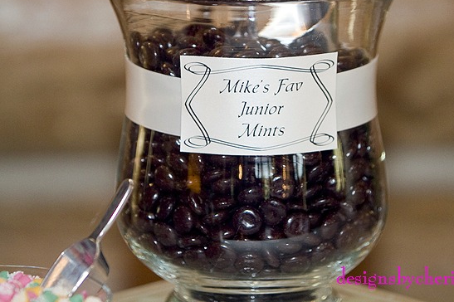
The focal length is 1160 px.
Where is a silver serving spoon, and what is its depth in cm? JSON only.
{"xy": [86, 250], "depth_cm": 66.7}
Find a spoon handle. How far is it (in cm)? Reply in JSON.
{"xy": [113, 210], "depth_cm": 66.4}
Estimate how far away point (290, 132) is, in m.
0.64
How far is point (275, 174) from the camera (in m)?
0.64
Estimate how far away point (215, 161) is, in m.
0.64
